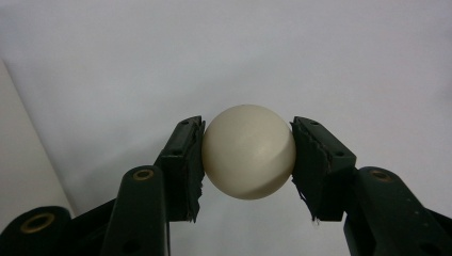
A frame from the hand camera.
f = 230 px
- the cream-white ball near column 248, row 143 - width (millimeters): 33
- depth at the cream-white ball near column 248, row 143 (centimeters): 7.6
